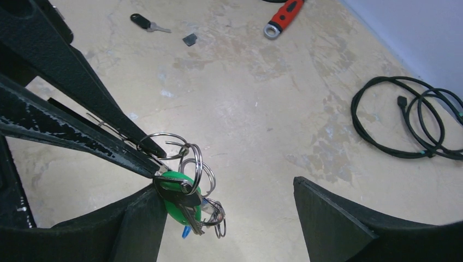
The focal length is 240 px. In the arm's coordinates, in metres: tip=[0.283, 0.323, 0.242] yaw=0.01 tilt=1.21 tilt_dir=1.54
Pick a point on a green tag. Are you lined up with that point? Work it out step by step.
Green tag: at (176, 209)
Where the gripper would land if lowered straight down: (219, 208)
Gap right in the image ≈ -0.031 m
Gap up in the image ≈ -0.022 m
Image right, in the arm's axes = (cos(yaw), sin(yaw)) = (cos(0.01), sin(0.01)) = (1.000, 0.010)
Image up, in the arm's axes = (-sin(yaw), cos(yaw)) = (-0.010, 1.000)
Move = gap right * image right + gap up * image up = -0.031 * (1.000, 0.010) + (-0.022) * (-0.010, 1.000) = (-0.031, -0.022) m
Target = tip + move = (0.283, 0.323) + (-0.031, -0.022) = (0.252, 0.301) m
Length of the move = sqrt((-0.031)^2 + (-0.022)^2) = 0.038 m
Lined up (within 0.02 m)? 0.038 >= 0.02, so no
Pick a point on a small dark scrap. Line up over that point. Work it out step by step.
Small dark scrap: at (190, 40)
Where the gripper would land if lowered straight down: (219, 208)
Gap right in the image ≈ -0.067 m
Gap up in the image ≈ 0.317 m
Image right, in the arm's axes = (cos(yaw), sin(yaw)) = (cos(0.01), sin(0.01)) = (1.000, 0.010)
Image up, in the arm's axes = (-sin(yaw), cos(yaw)) = (-0.010, 1.000)
Move = gap right * image right + gap up * image up = -0.067 * (1.000, 0.010) + 0.317 * (-0.010, 1.000) = (-0.070, 0.316) m
Target = tip + move = (0.283, 0.323) + (-0.070, 0.316) = (0.213, 0.639) m
Length of the move = sqrt((-0.070)^2 + 0.316^2) = 0.324 m
Lined up before moving (within 0.02 m)? 0.324 >= 0.02, so no
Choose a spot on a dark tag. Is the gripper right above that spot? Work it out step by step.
Dark tag: at (143, 22)
Where the gripper would land if lowered straight down: (219, 208)
Gap right in the image ≈ -0.161 m
Gap up in the image ≈ 0.349 m
Image right, in the arm's axes = (cos(yaw), sin(yaw)) = (cos(0.01), sin(0.01)) = (1.000, 0.010)
Image up, in the arm's axes = (-sin(yaw), cos(yaw)) = (-0.010, 1.000)
Move = gap right * image right + gap up * image up = -0.161 * (1.000, 0.010) + 0.349 * (-0.010, 1.000) = (-0.164, 0.347) m
Target = tip + move = (0.283, 0.323) + (-0.164, 0.347) = (0.119, 0.670) m
Length of the move = sqrt((-0.164)^2 + 0.347^2) = 0.384 m
Lined up (within 0.02 m)? 0.384 >= 0.02, so no
